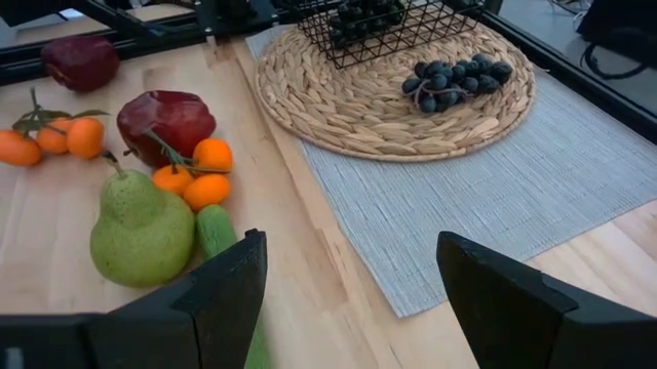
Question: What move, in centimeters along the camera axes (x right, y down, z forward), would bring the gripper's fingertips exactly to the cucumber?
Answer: -10.1, 1.7, 16.3

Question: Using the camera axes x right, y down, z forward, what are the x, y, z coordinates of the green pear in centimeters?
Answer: -13.4, 3.0, 23.8

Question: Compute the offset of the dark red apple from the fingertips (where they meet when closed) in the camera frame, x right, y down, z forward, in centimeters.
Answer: -16.1, -8.5, 20.8

